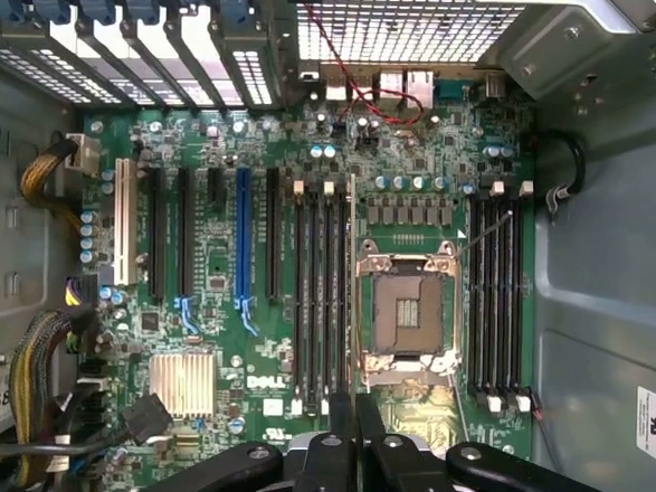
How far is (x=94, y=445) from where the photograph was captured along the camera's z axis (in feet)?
0.769

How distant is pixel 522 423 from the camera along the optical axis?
31.8 cm

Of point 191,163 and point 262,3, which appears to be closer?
point 262,3

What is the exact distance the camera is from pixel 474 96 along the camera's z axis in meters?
0.314

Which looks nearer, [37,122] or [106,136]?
[37,122]

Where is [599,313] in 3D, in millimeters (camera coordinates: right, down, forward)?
(153, 38, 250)

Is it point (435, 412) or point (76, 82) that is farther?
point (435, 412)

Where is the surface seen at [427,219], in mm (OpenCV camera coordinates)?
(69, -18, 310)

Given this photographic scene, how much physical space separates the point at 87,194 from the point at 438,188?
0.247 m

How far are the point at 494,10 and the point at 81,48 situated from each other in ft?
0.673

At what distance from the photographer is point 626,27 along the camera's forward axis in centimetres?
18.0

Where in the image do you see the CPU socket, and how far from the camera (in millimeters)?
[408, 304], 314 millimeters

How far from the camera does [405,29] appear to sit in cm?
23.3

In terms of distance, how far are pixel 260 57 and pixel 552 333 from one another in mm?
253

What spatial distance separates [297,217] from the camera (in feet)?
1.018

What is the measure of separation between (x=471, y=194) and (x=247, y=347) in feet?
0.630

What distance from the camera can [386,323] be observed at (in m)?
0.313

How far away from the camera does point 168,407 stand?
11.84 inches

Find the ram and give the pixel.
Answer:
(354,304)
